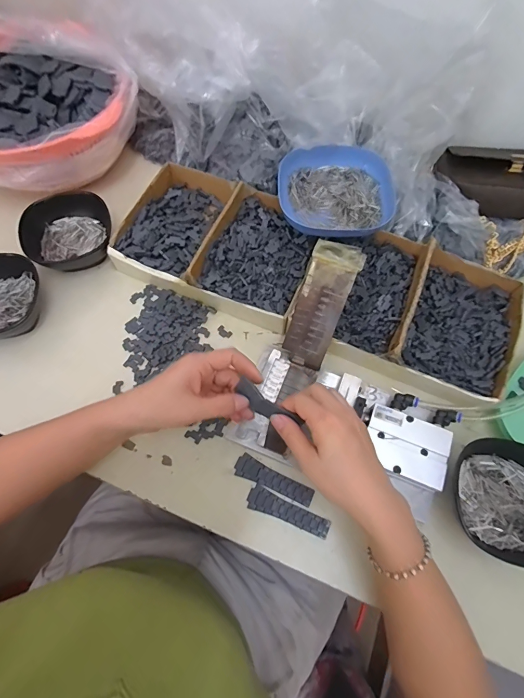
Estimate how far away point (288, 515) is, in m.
0.375
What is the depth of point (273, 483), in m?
0.386
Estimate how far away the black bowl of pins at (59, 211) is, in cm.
48.1
